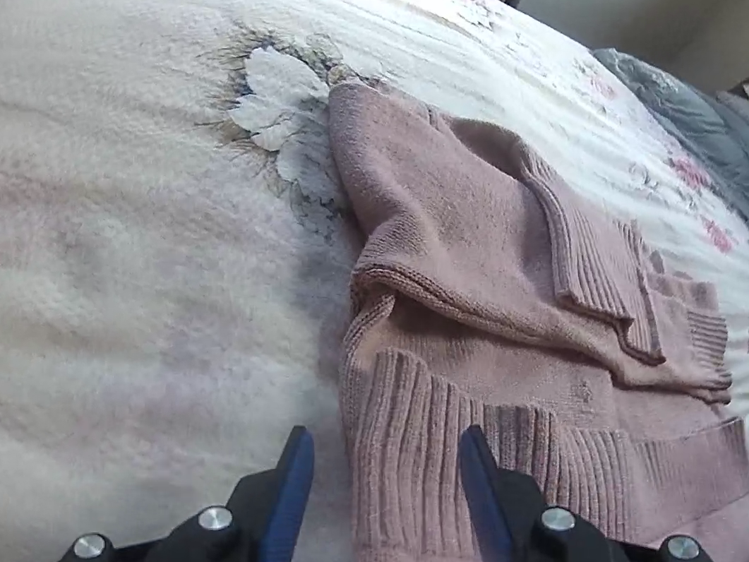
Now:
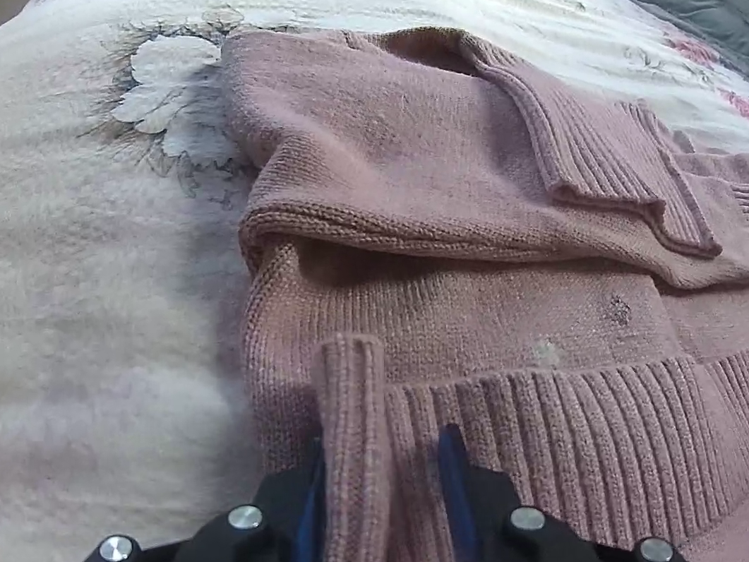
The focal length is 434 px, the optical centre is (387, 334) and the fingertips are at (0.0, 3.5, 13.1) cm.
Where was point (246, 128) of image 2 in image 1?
[363, 186]
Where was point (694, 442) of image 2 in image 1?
[617, 496]
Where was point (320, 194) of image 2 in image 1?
[419, 264]
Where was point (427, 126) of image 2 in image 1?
[483, 220]
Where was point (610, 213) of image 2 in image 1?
[593, 320]
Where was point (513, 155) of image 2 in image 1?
[535, 259]
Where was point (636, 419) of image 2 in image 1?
[583, 468]
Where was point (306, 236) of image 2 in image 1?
[405, 294]
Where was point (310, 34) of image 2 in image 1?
[401, 100]
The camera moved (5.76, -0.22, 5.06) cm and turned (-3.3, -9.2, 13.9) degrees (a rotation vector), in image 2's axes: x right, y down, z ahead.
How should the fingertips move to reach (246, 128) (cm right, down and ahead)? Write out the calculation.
Match in image 1: (363, 186)
Lens distortion: too large to triangulate
Depth by eye ≈ 15.5 cm
Right of the camera ≈ -5.7 cm
Down from the camera ≈ -8.3 cm
Offset = (right, down, depth) − fingertips = (-5.7, -8.3, 15.5) − (0.0, 3.5, 13.1) = (-5.7, -11.8, 2.4) cm
Between the fingers? no
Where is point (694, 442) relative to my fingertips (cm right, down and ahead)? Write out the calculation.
Match in image 1: (617, 496)
Lens distortion: large, but it has little effect on this depth
Without the rotation = (617, 496) rotated by (3.3, 9.2, -13.9) degrees = (744, 411)
Shift in x = 744 − 694 = 50 px
Pixels from centre = 744 − 387 = 357 px
Depth = (focal length × move right − pixels from centre × move ahead) ÷ shift = (434 × 5.76 − 357 × 5.06) ÷ 50 = (2499.84 − 1806.42) ÷ 50 = 693.42 ÷ 50 = 13.9 cm
Right of the camera ≈ 12.4 cm
Down from the camera ≈ 4.3 cm
Offset = (right, down, depth) − fingertips = (12.4, 4.3, 13.9) − (0.0, 3.5, 13.1) = (12.4, 0.8, 0.8) cm
Between the fingers? no
